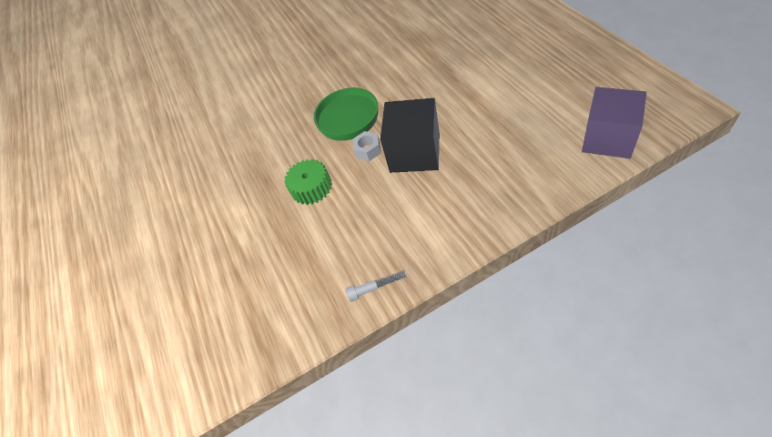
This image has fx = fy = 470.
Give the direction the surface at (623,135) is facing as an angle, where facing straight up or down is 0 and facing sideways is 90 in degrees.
90

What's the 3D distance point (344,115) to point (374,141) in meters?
0.068

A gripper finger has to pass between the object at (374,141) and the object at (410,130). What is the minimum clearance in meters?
0.011

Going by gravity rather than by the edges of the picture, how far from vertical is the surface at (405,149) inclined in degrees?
0

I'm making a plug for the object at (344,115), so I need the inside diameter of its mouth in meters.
0.068

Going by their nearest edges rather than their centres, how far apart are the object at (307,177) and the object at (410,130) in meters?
0.059

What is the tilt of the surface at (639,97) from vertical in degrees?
90

